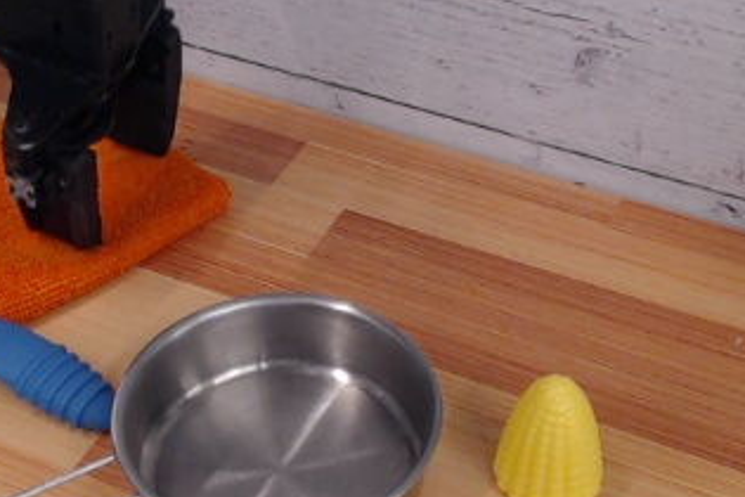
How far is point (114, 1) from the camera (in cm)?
46.0
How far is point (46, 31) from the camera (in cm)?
46.8
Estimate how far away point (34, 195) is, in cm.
47.4
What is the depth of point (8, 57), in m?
0.478
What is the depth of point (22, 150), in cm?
46.2
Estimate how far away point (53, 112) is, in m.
0.464
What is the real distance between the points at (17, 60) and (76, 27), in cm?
2.9
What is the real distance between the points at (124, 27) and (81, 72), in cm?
2.0
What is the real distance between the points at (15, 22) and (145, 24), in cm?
4.7
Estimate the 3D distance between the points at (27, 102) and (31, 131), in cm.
1.3
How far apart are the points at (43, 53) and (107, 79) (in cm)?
2.3
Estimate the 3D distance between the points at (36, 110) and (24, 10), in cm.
3.3
